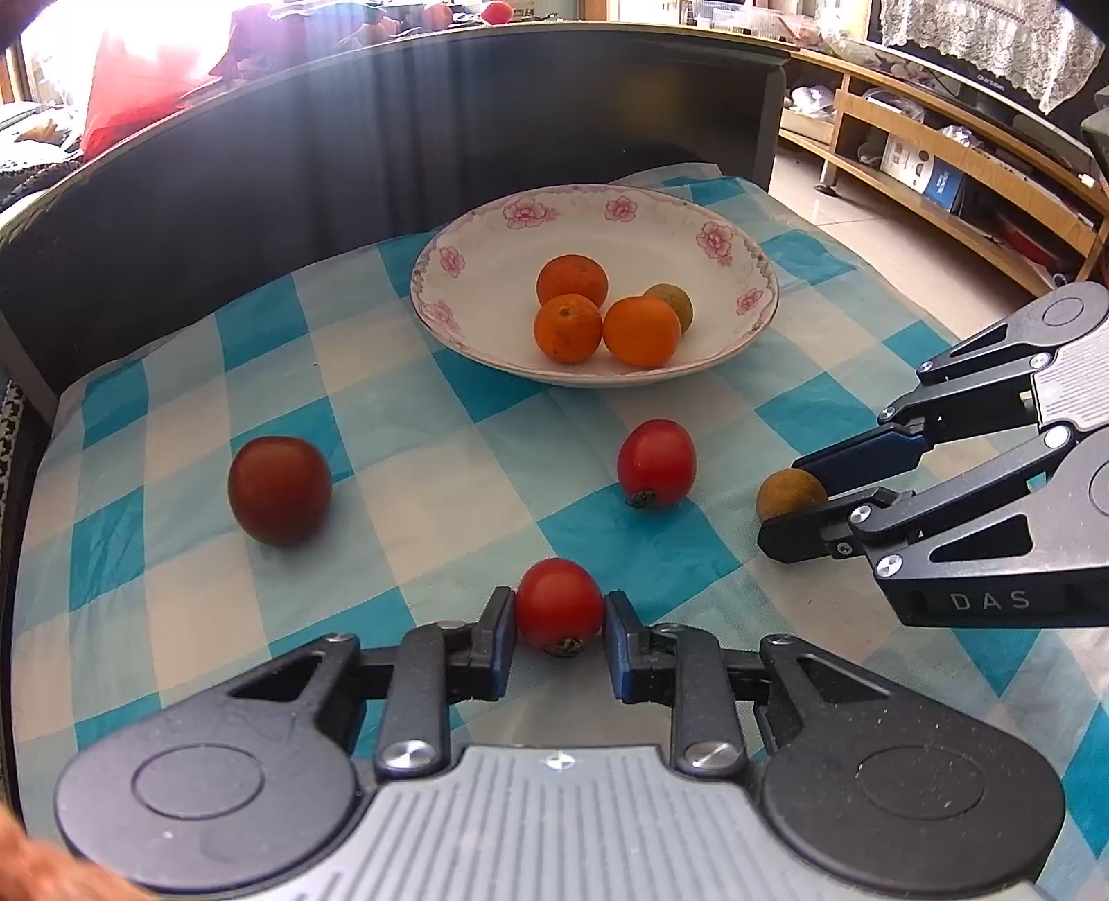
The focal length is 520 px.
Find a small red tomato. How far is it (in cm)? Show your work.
Location: (559, 604)
Endpoints: (560, 557), (560, 655)
Apparent size = 655 − 557 = 98 px
Actual size ≈ 2.8 cm
Distance = focal length × actual size ÷ apparent size = 520 × 2.8 ÷ 98 = 14.9 cm
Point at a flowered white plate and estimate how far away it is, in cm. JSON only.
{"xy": [477, 242], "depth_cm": 27.3}
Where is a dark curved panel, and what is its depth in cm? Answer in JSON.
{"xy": [277, 159], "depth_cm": 22.0}
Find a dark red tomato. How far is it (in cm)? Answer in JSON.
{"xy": [279, 488], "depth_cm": 16.4}
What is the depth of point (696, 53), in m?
0.272
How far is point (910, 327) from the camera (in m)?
0.257
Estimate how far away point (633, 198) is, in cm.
28.4
